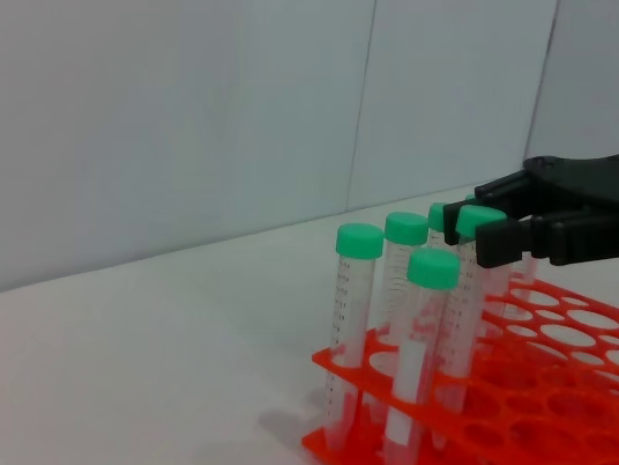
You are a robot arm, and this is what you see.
Prompt: From the camera's point of view, which is nearer: the spot at pixel column 459, row 32 or the rack @ column 574, row 403? Reply in plain English. Don't guess: give missing if it isn't shown.
Response: Comparing the spot at pixel column 459, row 32 and the rack @ column 574, row 403, the smaller distance from the camera belongs to the rack @ column 574, row 403.

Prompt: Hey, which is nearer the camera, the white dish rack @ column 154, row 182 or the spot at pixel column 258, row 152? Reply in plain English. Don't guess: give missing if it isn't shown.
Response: missing

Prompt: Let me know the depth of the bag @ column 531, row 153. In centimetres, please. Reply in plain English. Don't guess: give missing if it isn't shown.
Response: missing

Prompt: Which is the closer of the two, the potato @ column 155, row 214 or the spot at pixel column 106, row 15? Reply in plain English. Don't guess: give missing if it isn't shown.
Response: missing

